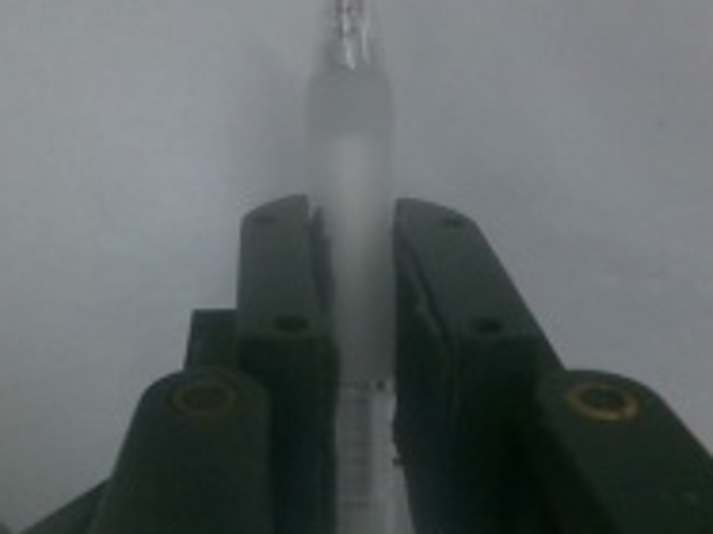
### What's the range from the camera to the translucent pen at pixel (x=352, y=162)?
0.090 metres

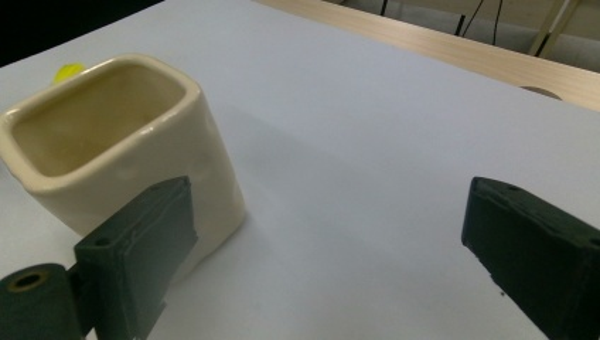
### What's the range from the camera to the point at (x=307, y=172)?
0.244 metres

